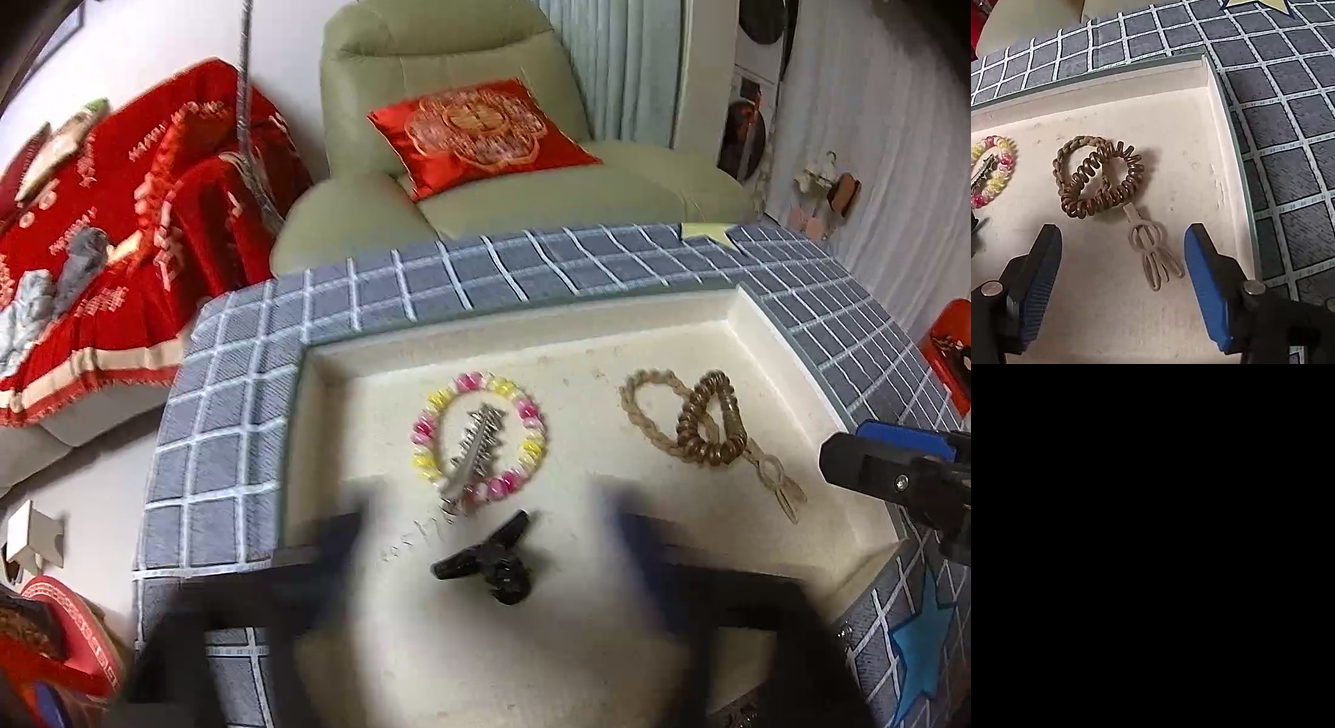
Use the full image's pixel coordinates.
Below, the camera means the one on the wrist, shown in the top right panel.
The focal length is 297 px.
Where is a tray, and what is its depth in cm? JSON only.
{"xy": [1230, 136], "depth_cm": 16.9}
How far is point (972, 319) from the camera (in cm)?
6.2
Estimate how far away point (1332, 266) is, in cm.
13.4
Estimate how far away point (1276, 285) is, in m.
0.14
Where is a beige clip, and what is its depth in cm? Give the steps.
Pixel: (1154, 252)
Endpoints: (1134, 251), (1165, 236)
Size in pixels = √((1165 − 1134)² + (251 − 236)²) = 34 px
True size ≈ 2.1 cm
Distance = focal length × true size ÷ size in pixels = 297 × 2.1 ÷ 34 = 18.3 cm
